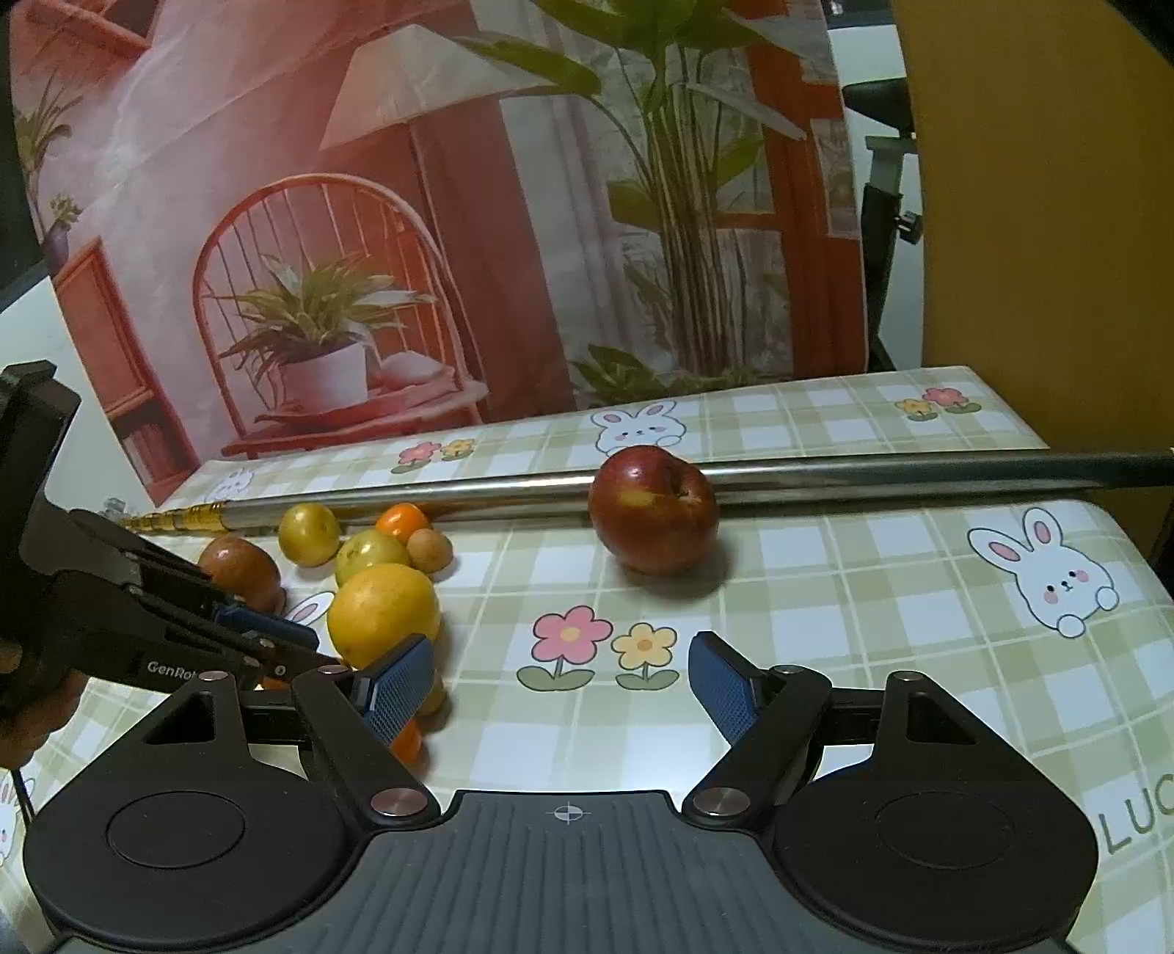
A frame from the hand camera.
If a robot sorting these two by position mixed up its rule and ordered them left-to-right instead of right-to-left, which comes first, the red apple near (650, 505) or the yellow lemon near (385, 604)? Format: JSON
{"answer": "the yellow lemon"}
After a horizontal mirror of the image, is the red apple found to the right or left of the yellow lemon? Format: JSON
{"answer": "left"}
